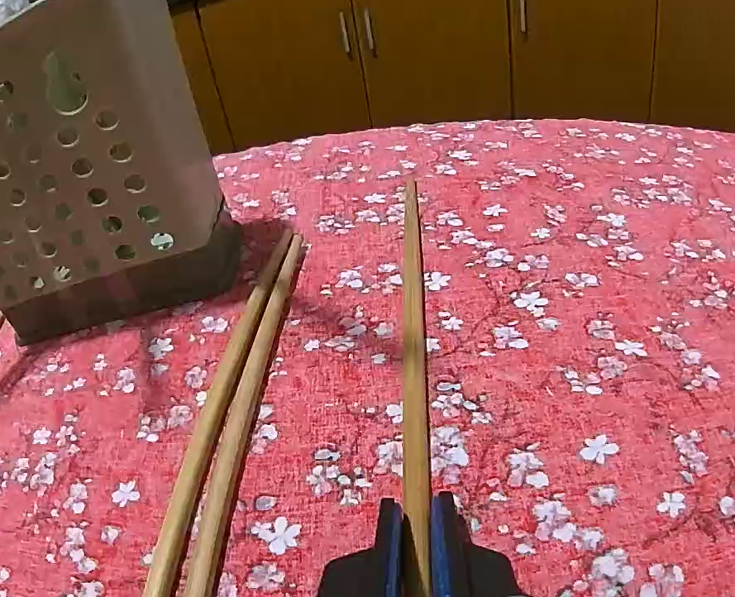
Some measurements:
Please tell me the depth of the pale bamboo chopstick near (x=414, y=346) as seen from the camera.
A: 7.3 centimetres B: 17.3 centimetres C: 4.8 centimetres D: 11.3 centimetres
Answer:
B
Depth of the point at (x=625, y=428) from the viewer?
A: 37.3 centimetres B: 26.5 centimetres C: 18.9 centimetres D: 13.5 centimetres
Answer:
D
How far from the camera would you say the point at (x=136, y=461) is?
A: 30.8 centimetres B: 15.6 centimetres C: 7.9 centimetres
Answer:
B
